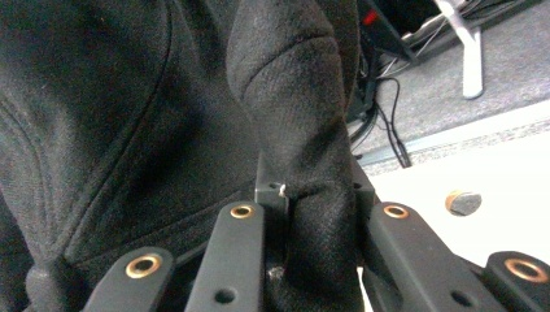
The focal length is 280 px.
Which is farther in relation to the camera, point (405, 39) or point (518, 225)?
point (405, 39)

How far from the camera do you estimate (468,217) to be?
38.1cm

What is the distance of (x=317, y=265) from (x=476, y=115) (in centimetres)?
143.0

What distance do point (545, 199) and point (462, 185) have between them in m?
0.098

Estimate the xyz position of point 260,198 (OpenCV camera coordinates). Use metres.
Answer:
(-0.004, 0.012, 0.081)

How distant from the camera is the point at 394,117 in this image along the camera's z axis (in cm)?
160.7

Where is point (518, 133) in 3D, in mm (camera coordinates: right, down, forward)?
(896, -82, 1029)

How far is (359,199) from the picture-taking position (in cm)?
8.2

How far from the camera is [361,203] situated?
8.2 cm

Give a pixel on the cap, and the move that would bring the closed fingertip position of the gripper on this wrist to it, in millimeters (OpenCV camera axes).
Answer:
[465,203], offset (262, 61, 286)

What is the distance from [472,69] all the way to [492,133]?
0.394 m

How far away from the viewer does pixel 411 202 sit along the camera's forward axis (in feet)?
1.541

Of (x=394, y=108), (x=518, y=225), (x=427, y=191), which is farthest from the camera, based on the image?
(x=394, y=108)

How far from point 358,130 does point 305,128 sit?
1.820 metres

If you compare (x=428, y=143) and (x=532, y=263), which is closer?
(x=532, y=263)

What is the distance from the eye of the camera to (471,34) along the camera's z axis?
4.661 ft

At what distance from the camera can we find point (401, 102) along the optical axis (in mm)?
1638

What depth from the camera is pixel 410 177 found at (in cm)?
50.0
